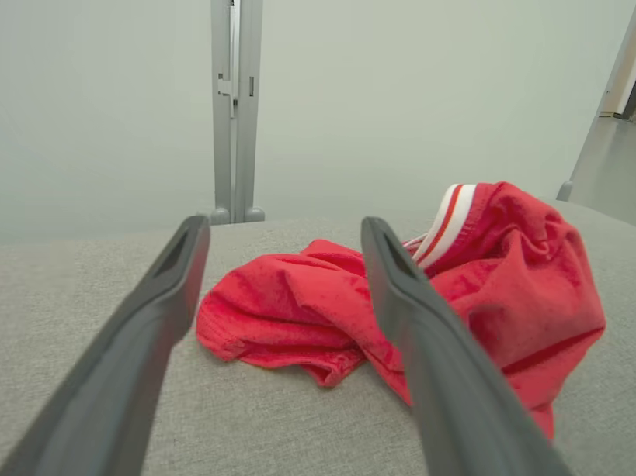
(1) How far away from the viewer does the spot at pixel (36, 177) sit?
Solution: 23.4 inches
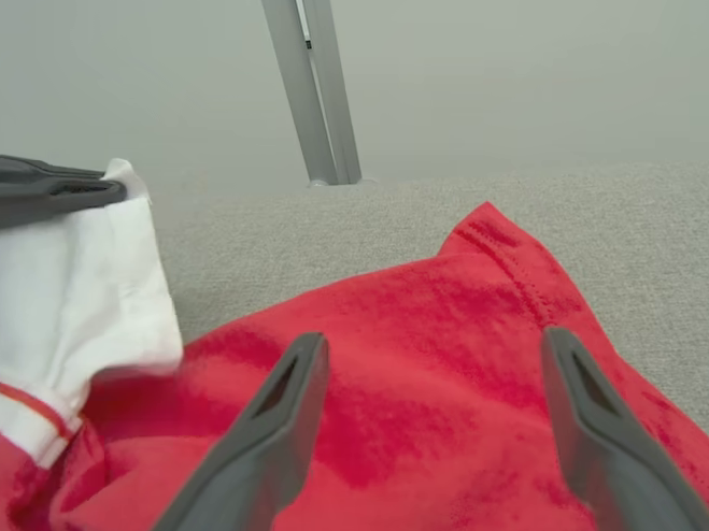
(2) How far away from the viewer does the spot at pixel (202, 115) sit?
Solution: 29.2 inches
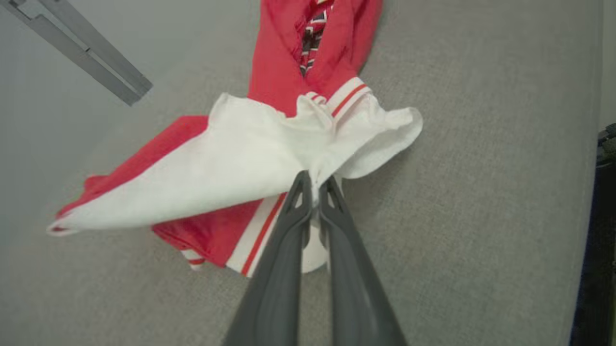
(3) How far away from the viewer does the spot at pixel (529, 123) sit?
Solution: 6.6 inches
